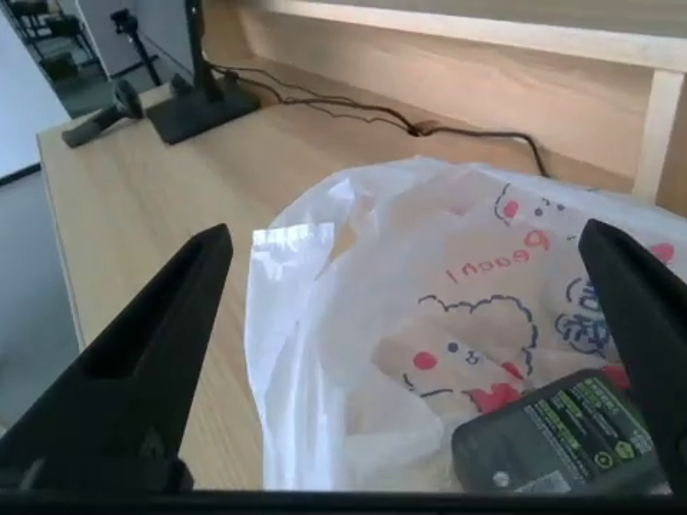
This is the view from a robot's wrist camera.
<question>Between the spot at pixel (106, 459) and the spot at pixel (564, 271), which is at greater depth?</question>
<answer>spot at pixel (564, 271)</answer>
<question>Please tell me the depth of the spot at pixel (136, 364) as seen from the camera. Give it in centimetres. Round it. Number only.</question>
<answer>8</answer>
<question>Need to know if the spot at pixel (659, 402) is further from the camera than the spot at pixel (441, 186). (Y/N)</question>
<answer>N</answer>
